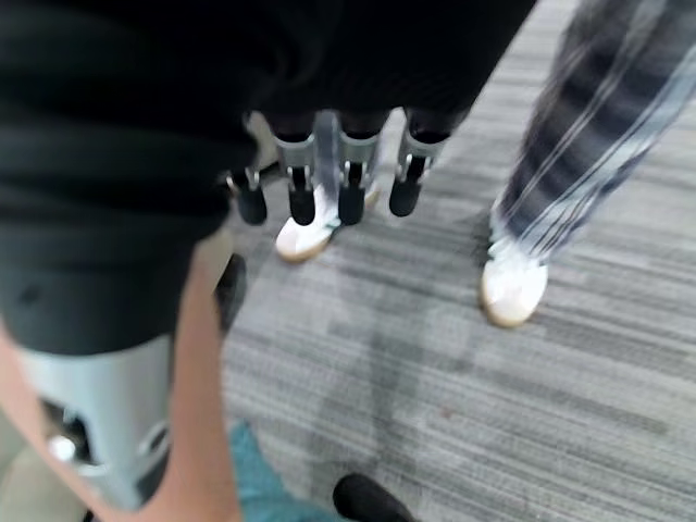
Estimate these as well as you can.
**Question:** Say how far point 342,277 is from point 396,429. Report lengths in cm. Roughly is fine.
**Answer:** ~26 cm.

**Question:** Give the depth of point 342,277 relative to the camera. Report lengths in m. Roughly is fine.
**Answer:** ~0.63 m.

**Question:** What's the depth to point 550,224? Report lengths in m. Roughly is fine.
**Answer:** ~0.45 m.

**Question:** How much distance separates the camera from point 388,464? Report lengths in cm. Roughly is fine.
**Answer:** ~48 cm.

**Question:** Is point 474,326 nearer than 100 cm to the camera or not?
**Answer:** Yes.

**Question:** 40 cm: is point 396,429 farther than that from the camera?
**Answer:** Yes.

